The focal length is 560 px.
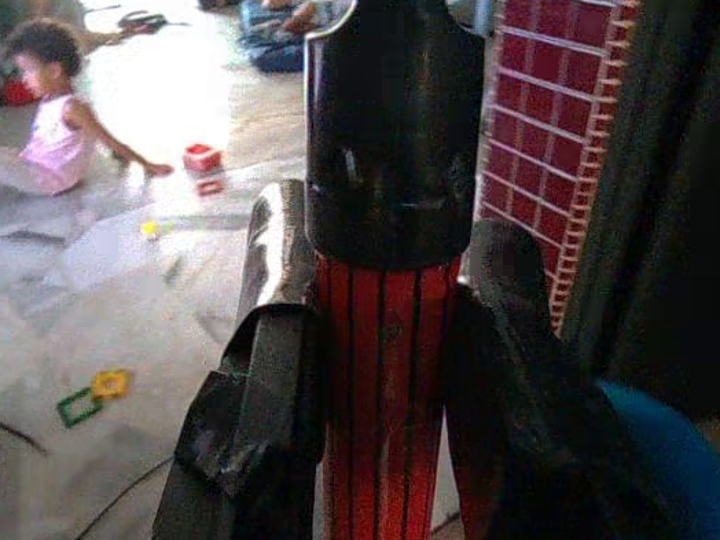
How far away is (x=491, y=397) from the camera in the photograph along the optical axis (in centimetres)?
6.8

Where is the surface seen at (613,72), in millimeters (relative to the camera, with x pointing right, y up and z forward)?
(265, 207, 583)

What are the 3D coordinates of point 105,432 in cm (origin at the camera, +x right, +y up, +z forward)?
(-47.1, -29.9, 102.1)

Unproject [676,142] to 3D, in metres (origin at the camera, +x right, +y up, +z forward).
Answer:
(0.374, 0.151, 0.664)

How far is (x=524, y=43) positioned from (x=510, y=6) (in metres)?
0.047

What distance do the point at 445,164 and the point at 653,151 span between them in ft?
2.295

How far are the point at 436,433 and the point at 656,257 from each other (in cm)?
78.1

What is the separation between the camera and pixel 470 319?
7.7cm

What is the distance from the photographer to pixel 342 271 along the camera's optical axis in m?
0.072

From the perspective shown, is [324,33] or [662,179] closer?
[324,33]

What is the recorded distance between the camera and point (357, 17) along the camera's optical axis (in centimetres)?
6.3

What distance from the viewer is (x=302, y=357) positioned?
0.231 feet

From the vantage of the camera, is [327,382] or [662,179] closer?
[327,382]

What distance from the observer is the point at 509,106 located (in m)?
0.715

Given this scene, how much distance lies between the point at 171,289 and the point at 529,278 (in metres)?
1.339

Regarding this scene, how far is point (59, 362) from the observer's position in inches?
45.71

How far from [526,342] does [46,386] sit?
1.244 metres

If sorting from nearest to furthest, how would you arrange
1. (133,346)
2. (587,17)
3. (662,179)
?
(587,17) → (662,179) → (133,346)

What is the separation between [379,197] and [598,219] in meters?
0.709

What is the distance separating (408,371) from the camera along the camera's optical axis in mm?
77

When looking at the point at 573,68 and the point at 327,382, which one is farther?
the point at 573,68

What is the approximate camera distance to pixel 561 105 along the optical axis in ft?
2.115

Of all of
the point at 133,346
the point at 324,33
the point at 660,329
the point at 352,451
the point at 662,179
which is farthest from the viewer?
the point at 133,346
